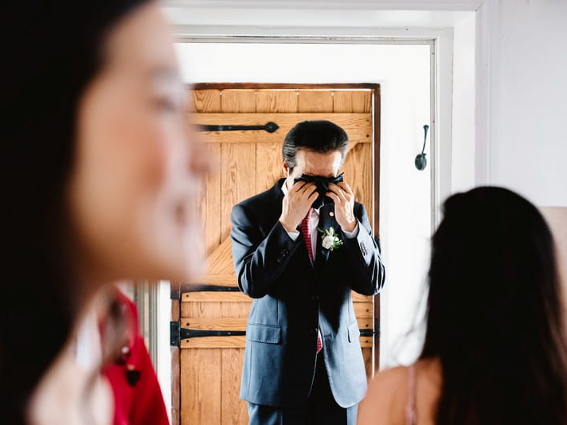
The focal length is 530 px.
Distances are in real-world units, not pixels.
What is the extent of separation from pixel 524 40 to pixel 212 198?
1.76 metres

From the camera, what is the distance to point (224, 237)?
299 centimetres

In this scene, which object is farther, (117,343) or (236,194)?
(236,194)

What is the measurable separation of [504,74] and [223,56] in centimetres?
105

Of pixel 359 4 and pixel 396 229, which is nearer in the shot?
pixel 359 4

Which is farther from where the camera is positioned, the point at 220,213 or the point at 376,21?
the point at 220,213

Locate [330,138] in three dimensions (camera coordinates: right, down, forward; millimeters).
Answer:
(158, -250, 1816)

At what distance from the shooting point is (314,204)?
1.92 meters

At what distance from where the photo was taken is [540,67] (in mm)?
1657

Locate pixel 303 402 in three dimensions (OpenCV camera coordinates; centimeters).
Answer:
(6, 60, 169)

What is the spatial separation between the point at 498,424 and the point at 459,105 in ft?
3.78

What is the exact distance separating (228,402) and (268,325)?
4.58 ft

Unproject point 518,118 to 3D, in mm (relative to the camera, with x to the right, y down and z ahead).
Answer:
(724, -291, 1661)

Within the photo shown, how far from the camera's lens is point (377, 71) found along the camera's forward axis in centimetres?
255

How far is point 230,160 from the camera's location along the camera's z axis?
9.63ft

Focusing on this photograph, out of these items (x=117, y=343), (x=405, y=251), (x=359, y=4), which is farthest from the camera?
(x=405, y=251)

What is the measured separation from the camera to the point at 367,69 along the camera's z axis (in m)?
2.53

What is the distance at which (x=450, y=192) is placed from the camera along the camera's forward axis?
72.7 inches

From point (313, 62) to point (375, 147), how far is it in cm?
79

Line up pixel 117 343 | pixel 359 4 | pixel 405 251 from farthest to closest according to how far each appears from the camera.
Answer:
pixel 405 251 → pixel 359 4 → pixel 117 343

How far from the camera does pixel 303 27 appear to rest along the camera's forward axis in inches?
69.8

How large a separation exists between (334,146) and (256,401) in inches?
34.8

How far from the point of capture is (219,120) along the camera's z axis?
2925mm
